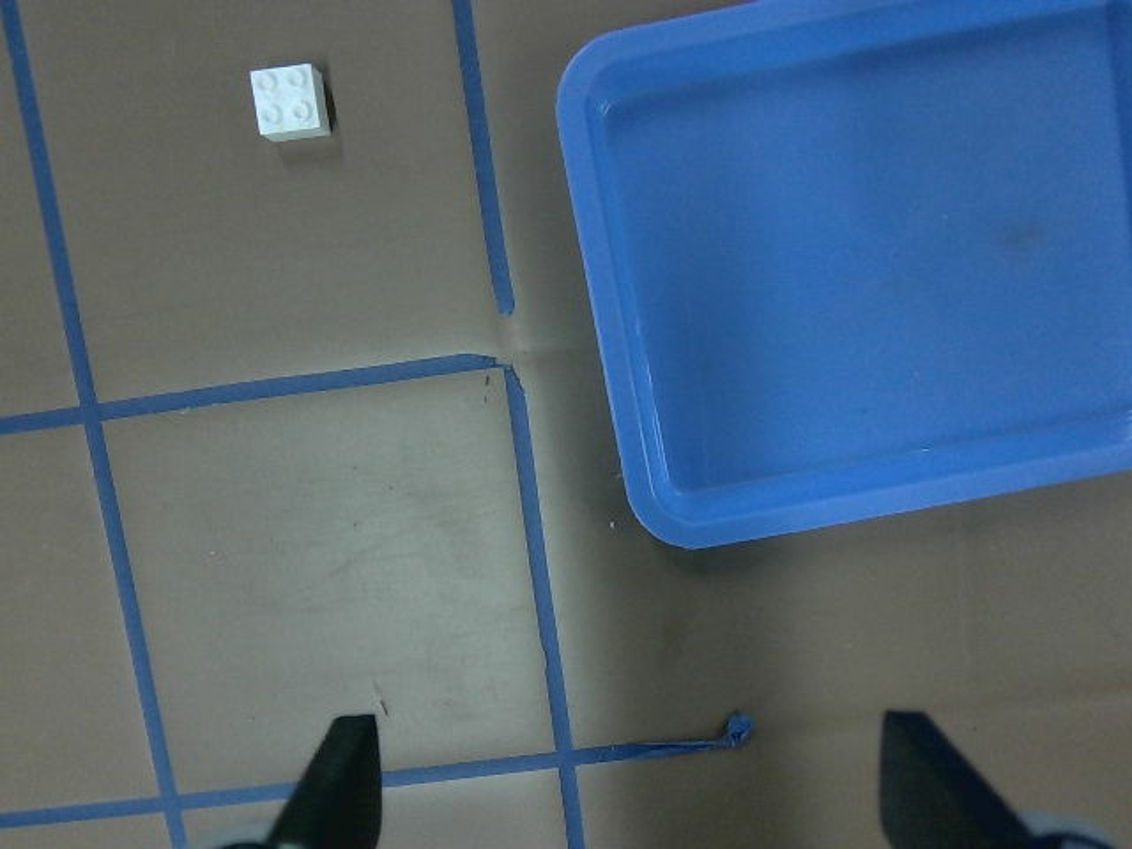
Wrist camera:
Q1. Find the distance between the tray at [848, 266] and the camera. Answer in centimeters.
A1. 44.5 cm

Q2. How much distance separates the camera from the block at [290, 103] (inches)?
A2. 16.6 in

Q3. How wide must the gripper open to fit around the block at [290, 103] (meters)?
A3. 0.036 m

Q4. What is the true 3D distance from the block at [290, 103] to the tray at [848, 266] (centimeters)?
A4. 30.5 cm

